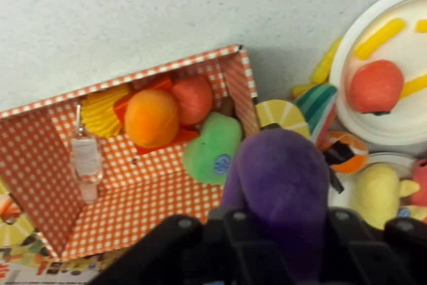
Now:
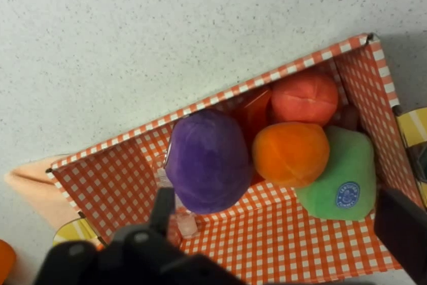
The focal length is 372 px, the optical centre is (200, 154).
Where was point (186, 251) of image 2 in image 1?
[89, 212]
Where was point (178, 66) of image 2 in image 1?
[88, 41]
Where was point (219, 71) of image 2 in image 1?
[125, 50]
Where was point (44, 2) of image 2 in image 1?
out of view
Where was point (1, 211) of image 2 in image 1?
out of view
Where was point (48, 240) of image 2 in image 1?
out of view
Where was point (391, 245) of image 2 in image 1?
on the gripper
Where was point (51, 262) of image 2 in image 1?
on the gripper
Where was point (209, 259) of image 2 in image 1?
on the gripper
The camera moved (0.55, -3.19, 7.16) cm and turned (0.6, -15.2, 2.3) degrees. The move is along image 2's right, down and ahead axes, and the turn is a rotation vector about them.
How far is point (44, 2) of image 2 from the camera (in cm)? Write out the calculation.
Match in image 1: out of view, so can't triangulate
Depth by eye ≈ 34.7 cm
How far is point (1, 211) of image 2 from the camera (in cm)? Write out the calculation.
Match in image 1: out of view, so can't triangulate
Depth by eye ≈ 50.6 cm
